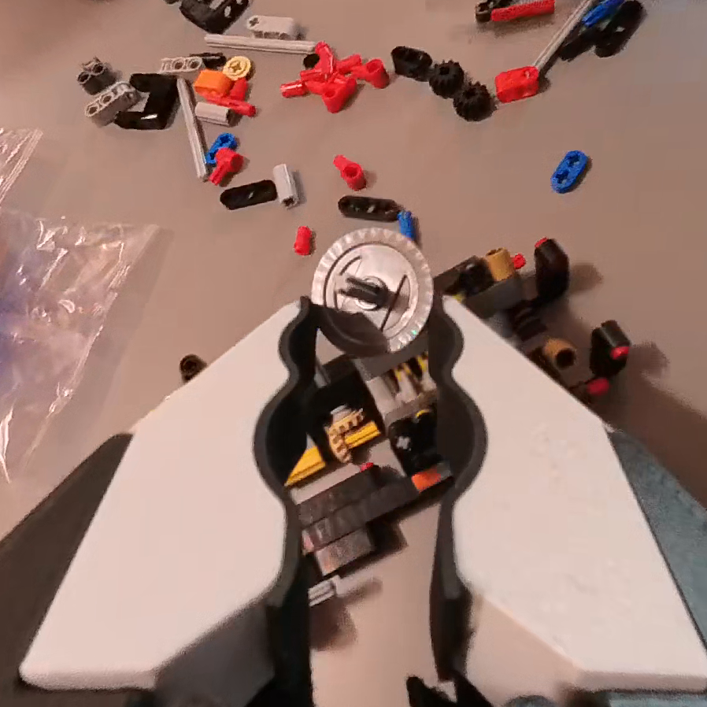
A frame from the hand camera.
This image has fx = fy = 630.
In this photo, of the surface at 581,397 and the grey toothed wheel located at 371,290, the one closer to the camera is the grey toothed wheel located at 371,290.
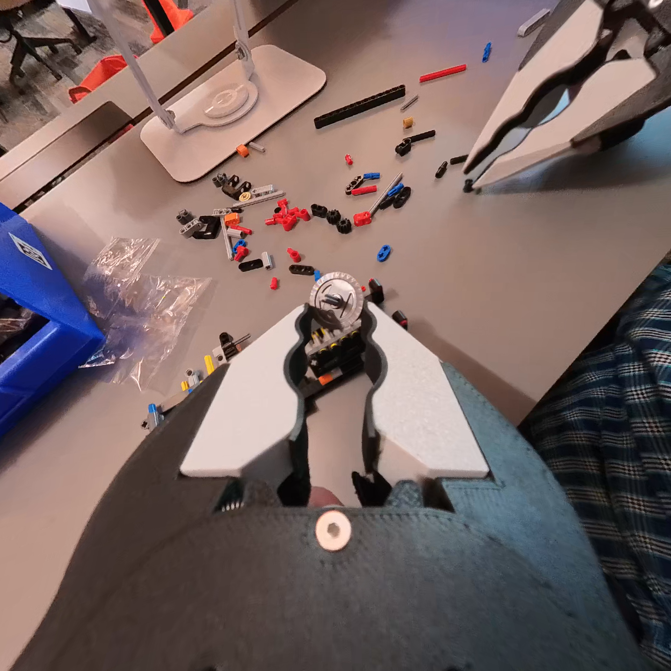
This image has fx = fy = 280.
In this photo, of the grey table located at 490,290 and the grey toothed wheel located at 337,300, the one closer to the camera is the grey toothed wheel.
